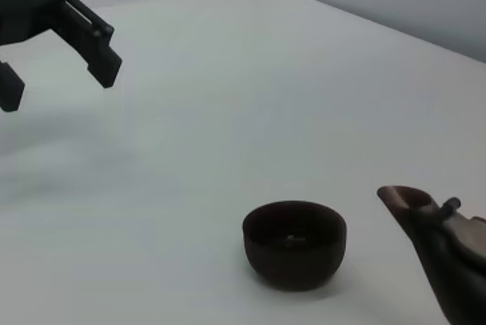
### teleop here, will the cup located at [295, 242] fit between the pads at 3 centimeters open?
No.

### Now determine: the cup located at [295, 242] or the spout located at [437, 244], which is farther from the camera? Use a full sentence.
Of the cup located at [295, 242] and the spout located at [437, 244], the one sitting further away is the cup.

